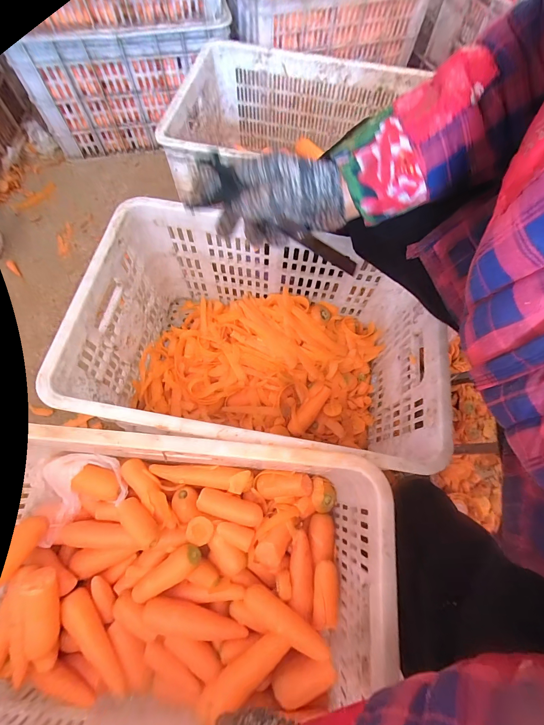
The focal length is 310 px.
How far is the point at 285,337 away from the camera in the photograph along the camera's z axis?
62.2cm

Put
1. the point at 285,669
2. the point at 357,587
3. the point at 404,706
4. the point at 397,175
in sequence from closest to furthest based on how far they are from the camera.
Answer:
the point at 404,706, the point at 397,175, the point at 357,587, the point at 285,669

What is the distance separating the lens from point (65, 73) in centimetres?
71.0

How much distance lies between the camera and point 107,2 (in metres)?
0.632

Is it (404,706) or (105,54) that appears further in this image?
(105,54)

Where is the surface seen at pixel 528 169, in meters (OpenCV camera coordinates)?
(0.133, -0.100, 0.161)

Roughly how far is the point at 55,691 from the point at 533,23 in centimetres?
87.7

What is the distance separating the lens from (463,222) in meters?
0.328

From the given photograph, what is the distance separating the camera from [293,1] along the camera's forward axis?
73.1 centimetres

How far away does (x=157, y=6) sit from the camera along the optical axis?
0.638 meters

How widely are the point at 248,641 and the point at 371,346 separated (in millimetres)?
558

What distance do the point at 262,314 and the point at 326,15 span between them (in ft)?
2.573

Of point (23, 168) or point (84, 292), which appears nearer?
point (84, 292)

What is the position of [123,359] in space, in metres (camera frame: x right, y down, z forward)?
(-0.273, -0.005, 0.569)

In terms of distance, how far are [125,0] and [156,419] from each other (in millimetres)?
864

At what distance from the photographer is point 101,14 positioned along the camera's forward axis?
2.117 ft

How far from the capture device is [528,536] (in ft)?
0.748

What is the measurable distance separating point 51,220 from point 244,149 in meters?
0.558

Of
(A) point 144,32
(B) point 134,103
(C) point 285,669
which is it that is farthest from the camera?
(B) point 134,103

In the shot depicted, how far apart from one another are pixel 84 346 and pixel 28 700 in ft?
1.606

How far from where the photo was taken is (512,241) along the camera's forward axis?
17.2cm

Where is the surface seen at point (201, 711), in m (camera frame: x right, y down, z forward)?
(-0.089, 0.444, 0.394)

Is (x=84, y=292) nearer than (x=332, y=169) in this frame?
No
